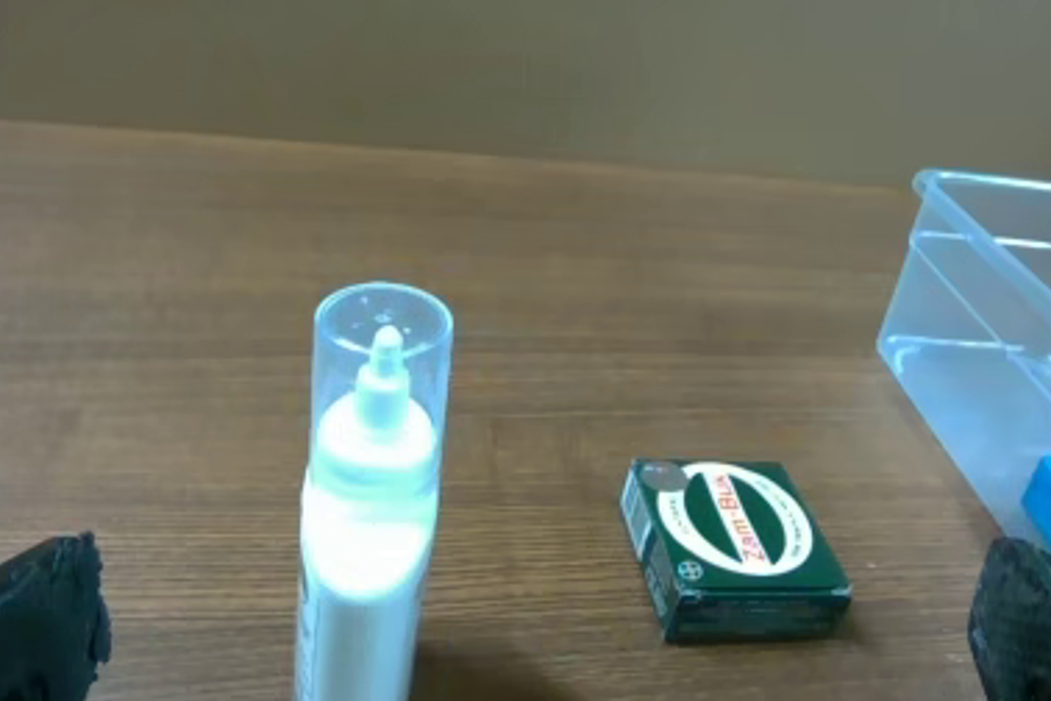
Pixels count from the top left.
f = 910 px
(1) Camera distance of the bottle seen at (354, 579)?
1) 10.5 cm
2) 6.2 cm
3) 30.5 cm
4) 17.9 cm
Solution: 4
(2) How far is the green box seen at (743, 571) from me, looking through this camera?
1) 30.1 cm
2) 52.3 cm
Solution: 1
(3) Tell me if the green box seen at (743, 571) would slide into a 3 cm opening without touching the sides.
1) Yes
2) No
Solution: 2
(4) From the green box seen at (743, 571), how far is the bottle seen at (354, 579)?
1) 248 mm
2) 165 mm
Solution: 2
